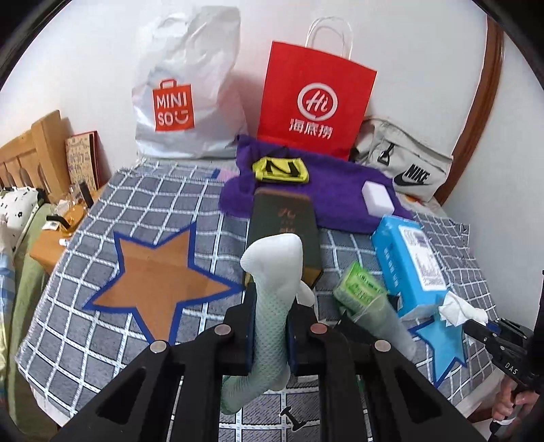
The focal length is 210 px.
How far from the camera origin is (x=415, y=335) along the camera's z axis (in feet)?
0.722

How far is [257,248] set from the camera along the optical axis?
0.097m

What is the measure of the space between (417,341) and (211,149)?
49.1 centimetres

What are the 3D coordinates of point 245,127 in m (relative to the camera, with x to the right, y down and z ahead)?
(-0.052, -0.244, 0.423)

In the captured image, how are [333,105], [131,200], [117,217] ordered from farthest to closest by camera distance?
[333,105], [131,200], [117,217]

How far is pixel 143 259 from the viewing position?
0.768ft

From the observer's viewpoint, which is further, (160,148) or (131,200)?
(160,148)

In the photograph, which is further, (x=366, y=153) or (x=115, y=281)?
(x=366, y=153)

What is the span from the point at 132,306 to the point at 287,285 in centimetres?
20.0

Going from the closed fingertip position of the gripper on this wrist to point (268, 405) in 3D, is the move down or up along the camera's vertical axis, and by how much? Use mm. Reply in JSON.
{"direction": "down", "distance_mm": 128}

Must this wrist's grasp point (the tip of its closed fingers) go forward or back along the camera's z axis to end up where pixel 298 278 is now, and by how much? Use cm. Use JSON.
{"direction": "back", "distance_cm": 3.5}

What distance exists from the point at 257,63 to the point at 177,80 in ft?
0.776

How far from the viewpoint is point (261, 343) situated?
8.2cm

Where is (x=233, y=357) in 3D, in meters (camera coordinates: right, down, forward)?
(-0.013, 0.043, 0.065)

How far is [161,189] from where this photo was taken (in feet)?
1.083

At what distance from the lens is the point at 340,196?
0.399 metres

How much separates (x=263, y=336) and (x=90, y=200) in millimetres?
681

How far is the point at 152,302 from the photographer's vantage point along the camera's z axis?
0.201 metres

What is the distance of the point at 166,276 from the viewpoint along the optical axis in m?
0.227

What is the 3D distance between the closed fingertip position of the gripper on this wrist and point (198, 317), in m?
0.118

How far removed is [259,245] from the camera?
0.097 meters

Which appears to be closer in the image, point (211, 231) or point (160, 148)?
point (211, 231)

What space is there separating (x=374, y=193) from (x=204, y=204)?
0.325m

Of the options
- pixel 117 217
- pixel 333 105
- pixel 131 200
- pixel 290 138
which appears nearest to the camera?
pixel 117 217

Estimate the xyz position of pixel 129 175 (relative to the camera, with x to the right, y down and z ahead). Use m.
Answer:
(-0.273, -0.120, 0.330)

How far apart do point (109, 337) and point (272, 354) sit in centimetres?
20.1

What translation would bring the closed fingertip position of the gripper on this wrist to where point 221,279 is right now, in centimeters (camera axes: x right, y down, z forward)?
(-5.6, 1.6, 11.1)
